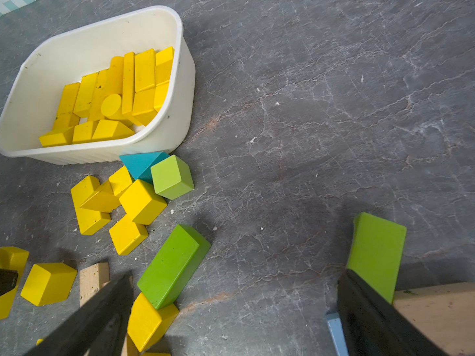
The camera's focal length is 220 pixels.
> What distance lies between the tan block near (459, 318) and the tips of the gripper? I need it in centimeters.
14.3 centimeters
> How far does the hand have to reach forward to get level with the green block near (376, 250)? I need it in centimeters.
4.9 centimeters
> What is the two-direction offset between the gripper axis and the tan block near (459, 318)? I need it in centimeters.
right by 13.4 centimeters, down by 4.6 centimeters
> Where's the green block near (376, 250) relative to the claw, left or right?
right
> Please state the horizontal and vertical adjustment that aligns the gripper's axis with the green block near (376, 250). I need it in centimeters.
right by 9.9 centimeters, down by 2.9 centimeters
